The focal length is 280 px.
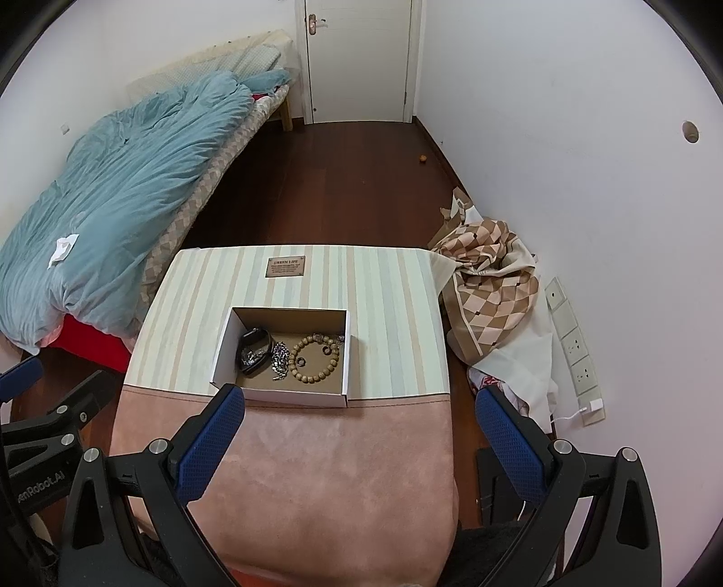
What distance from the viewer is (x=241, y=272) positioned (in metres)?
0.511

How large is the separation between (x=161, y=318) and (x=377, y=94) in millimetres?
2314

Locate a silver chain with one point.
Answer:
(279, 356)

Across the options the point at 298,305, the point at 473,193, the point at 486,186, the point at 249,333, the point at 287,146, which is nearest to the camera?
the point at 249,333

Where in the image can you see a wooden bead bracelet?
[315,360]

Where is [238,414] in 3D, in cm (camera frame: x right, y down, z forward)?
(-4.9, 4.4, 10.1)

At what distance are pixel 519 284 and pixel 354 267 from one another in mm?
525

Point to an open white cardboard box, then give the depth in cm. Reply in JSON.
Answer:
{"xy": [224, 348], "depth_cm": 35.9}

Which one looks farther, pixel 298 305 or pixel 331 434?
pixel 298 305

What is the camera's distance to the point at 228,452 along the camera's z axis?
331 millimetres

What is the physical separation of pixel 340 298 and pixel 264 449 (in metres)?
0.275

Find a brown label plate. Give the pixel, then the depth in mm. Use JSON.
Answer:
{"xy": [285, 267], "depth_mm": 517}

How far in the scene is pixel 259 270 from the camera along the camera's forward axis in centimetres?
51.3

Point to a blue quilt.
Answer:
(118,190)

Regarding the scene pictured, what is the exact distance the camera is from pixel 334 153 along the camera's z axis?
167.1 cm

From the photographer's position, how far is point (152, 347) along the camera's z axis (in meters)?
0.416

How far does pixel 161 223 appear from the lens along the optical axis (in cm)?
54.3

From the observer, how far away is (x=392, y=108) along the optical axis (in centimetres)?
193.6

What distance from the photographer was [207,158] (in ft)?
2.397

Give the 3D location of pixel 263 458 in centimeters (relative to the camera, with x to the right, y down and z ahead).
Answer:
(-13.3, 21.0, 33.1)

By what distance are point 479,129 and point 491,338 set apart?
3.220 feet

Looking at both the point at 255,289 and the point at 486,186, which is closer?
the point at 255,289

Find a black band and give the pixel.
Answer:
(254, 350)
